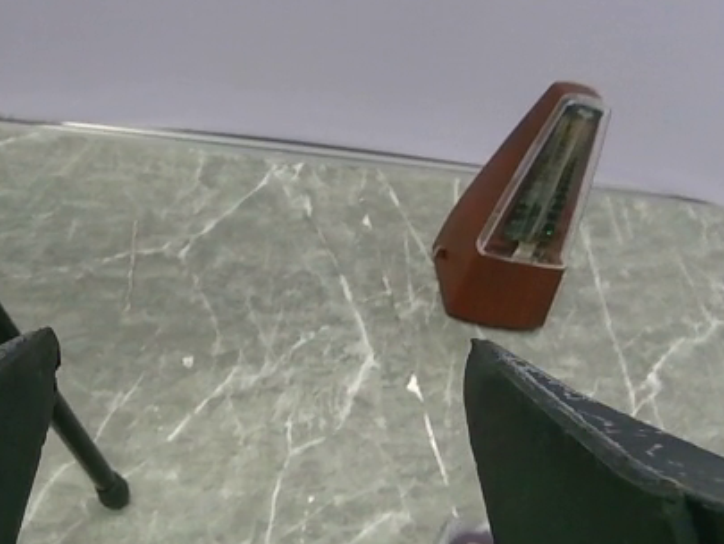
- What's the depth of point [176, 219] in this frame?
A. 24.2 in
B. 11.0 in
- A
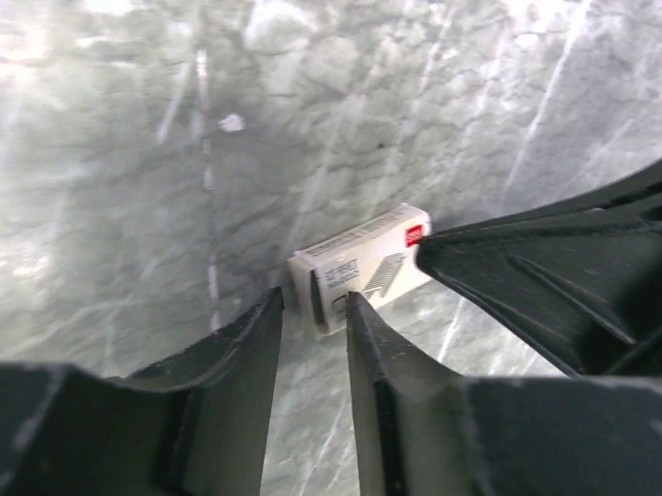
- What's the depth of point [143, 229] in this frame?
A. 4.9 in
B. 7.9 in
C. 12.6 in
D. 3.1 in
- A
